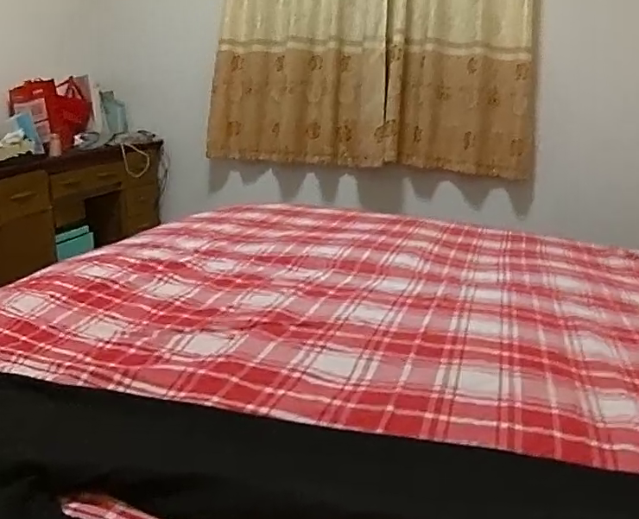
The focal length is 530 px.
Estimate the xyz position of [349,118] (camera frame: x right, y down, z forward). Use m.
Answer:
(0.124, -0.657, 2.387)

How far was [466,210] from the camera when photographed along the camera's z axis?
7.774 feet

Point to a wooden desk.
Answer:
(42, 212)

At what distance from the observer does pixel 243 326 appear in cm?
68.0

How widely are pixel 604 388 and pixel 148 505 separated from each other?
502 millimetres

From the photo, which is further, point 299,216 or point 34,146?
point 34,146

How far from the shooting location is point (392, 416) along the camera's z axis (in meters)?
0.477

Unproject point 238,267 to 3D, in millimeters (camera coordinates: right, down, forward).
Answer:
(-148, 11, 972)

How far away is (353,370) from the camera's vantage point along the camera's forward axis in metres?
0.570

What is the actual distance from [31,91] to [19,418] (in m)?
2.401

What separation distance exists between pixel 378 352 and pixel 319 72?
204.8 centimetres

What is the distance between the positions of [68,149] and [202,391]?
7.463 feet

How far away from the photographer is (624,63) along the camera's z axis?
6.451 ft

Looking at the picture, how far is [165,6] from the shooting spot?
2640 mm

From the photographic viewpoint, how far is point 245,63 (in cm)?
251.1

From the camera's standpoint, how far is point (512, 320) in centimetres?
72.7

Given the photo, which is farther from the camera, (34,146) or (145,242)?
(34,146)

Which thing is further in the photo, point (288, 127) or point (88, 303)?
point (288, 127)

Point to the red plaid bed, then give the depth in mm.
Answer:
[474, 325], 707 mm
